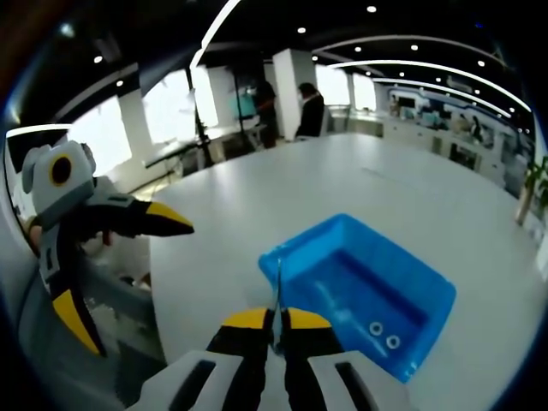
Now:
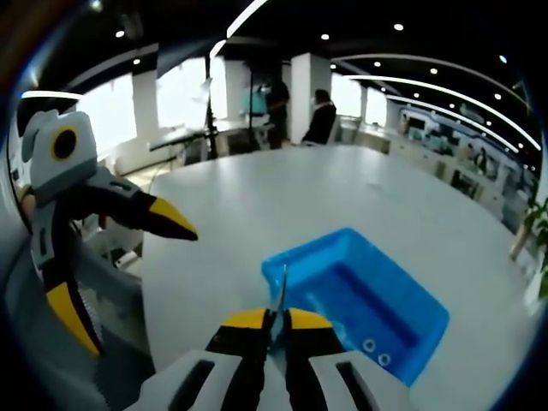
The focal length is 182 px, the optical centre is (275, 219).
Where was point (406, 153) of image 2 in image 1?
[400, 134]
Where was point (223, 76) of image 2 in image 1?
[207, 85]
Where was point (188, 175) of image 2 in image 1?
[187, 185]
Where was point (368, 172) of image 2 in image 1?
[363, 157]
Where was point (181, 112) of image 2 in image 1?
[172, 126]
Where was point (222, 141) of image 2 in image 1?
[216, 148]
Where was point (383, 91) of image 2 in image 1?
[368, 75]
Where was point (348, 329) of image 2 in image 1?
[353, 313]
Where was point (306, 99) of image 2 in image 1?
[293, 95]
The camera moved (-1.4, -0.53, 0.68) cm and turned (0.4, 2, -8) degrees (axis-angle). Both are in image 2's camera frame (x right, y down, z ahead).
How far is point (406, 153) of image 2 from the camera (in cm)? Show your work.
Match in image 1: (400, 134)
Lens distortion: too large to triangulate
Depth by eye ≈ 191.6 cm
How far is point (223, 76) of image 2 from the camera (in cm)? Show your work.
Match in image 1: (207, 85)
Lens distortion: too large to triangulate
Depth by eye ≈ 299.5 cm
